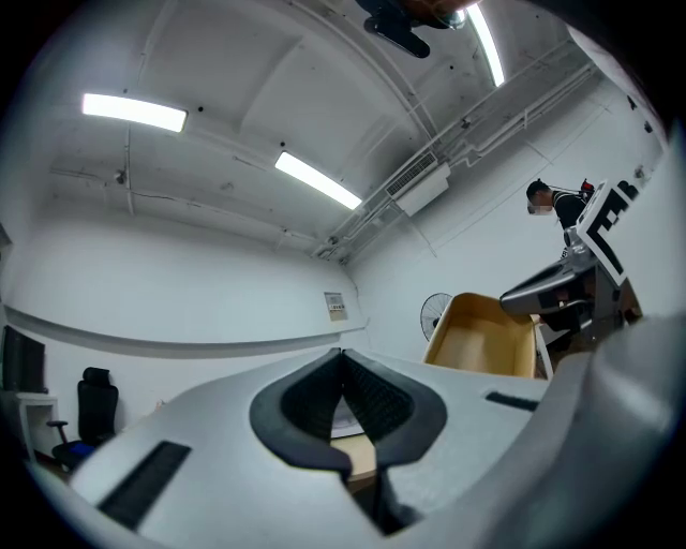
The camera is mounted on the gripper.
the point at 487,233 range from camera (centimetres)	205
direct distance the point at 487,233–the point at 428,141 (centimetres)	178
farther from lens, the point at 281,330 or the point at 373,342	point at 373,342
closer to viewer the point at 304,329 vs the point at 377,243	point at 304,329
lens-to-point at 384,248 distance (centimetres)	341
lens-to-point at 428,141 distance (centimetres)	204
